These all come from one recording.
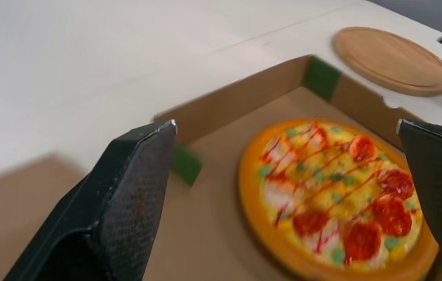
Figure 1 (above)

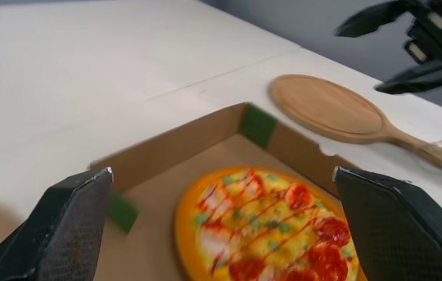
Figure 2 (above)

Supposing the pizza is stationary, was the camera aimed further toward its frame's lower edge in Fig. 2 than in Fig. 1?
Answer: no
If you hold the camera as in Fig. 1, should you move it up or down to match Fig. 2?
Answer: up
